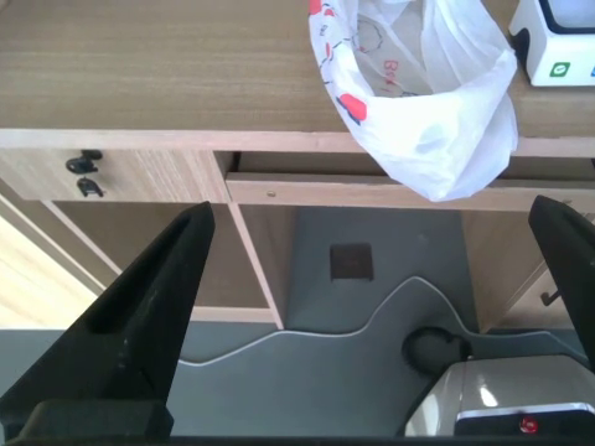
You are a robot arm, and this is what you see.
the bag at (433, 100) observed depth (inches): 12.5
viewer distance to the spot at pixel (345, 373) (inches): 37.8
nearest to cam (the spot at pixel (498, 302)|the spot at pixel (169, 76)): spot at pixel (169, 76)
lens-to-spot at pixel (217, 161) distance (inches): 20.0
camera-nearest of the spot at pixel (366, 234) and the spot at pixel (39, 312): spot at pixel (39, 312)
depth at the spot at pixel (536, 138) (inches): 16.0
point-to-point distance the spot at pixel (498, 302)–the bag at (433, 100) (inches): 27.2
